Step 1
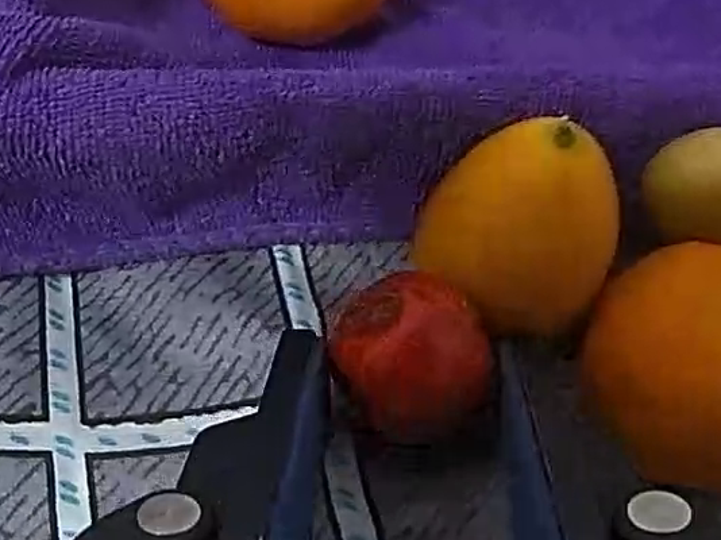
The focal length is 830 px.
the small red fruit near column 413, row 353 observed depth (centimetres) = 11.3
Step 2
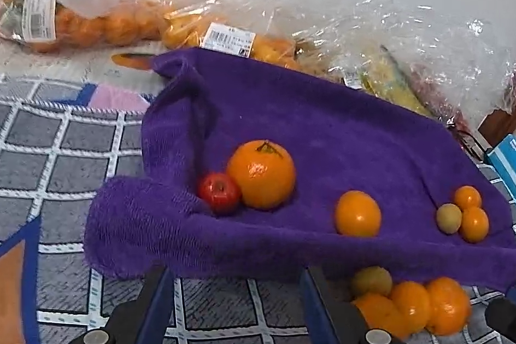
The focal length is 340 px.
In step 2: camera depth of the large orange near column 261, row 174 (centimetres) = 19.7
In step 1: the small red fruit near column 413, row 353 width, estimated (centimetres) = 2.2
